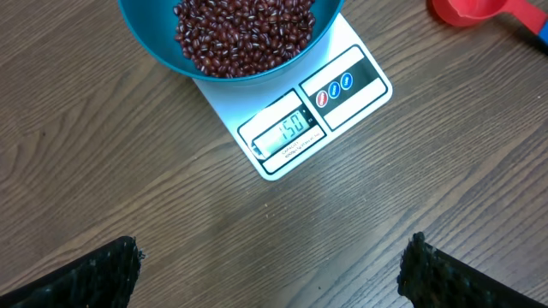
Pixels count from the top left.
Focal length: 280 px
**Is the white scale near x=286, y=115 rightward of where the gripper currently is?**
Yes.

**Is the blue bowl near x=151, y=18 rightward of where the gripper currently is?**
No.

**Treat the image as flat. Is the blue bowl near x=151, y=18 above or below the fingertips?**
The blue bowl near x=151, y=18 appears above the fingertips in the image.

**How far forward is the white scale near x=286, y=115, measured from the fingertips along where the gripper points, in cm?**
Approximately 18 cm.

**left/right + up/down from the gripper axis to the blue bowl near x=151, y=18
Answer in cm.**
Shift 10 cm to the left and 7 cm up.

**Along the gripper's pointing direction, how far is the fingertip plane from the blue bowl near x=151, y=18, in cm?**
18 cm more.

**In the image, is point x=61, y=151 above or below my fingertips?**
Point x=61, y=151 appears above the fingertips in the image.

